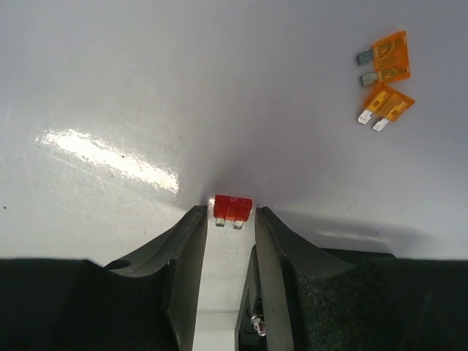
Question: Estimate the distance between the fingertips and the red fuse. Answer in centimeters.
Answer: 0.6 centimeters

